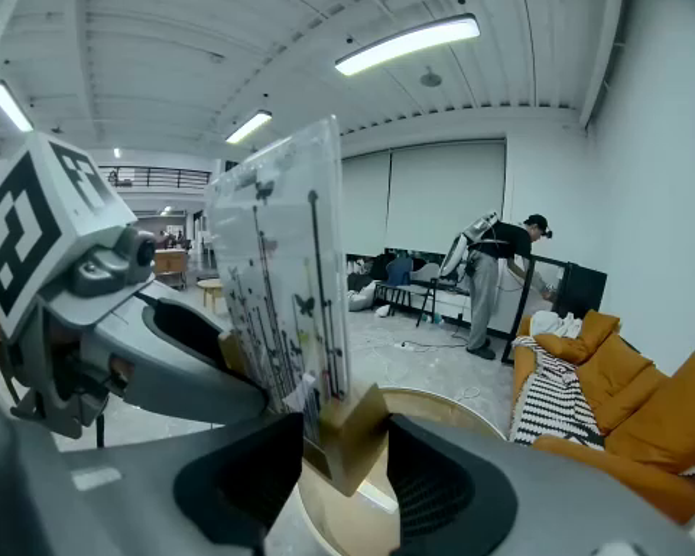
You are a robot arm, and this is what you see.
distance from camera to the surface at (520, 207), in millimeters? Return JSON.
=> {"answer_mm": 2067}
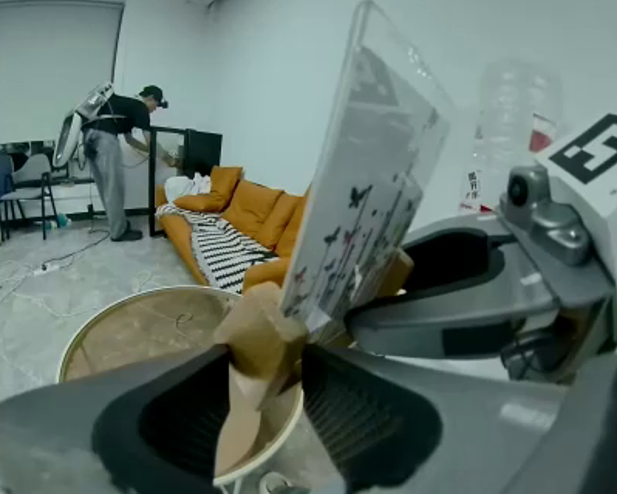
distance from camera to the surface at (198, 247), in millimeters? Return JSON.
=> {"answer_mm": 1175}
